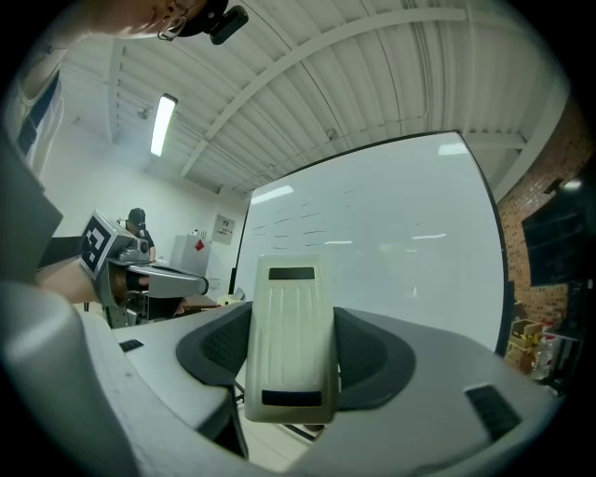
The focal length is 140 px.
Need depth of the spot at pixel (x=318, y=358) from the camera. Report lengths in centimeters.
6.8 centimeters, roughly.
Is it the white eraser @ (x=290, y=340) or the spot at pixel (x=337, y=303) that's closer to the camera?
Pretty sure it's the white eraser @ (x=290, y=340).
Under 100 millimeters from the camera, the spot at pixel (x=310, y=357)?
Yes
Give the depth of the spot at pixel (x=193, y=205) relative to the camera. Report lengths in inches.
The spot at pixel (x=193, y=205) sits about 89.8 inches away.
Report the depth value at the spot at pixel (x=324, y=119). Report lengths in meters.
I'd estimate 1.330 meters.
